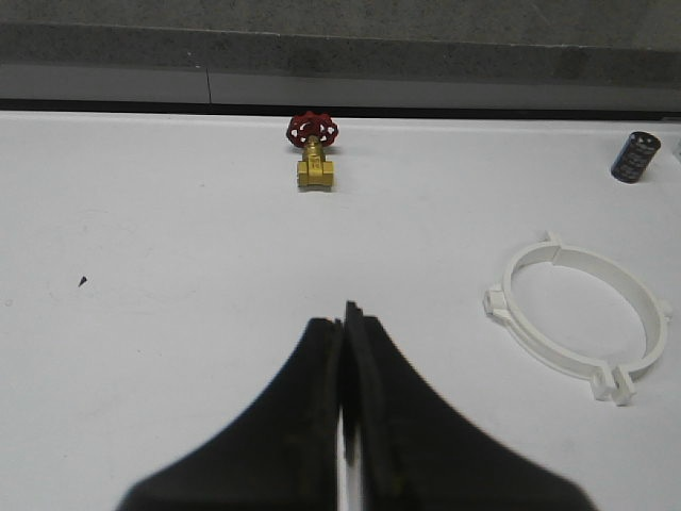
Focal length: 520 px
Has the point at (476, 167) got more than 800 mm of space between it and the camera? Return JSON.
Answer:
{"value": false}
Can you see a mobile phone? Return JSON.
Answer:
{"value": false}
